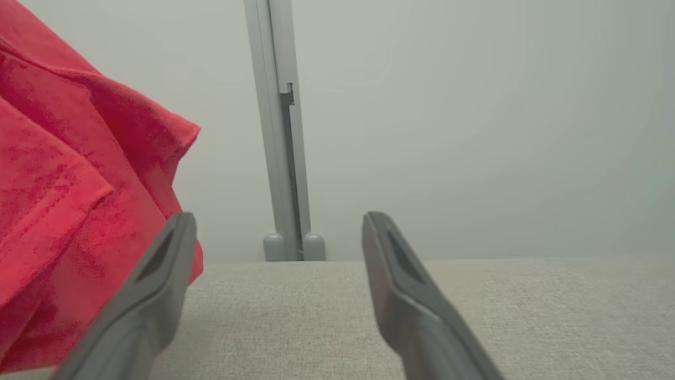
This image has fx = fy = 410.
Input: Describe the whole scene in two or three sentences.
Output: Two gray gripper fingers extend from the bottom of the view over a light, fabric-like surface. A piece of bright red cloth with visible seams fills the left side. Behind it all is a plain pale backdrop, with a gray metal-looking post standing a little left of center.
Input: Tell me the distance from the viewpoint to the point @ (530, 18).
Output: 594 mm.
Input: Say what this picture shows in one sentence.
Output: A gripper's two gray fingers reach over a light gray textured surface, with red fabric on the left and a pale panel with a gray upright post behind.
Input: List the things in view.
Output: Red cloth, gray post, pale backdrop, textured surface, gripper fingers
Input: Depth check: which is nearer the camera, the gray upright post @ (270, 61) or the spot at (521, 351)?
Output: The spot at (521, 351).
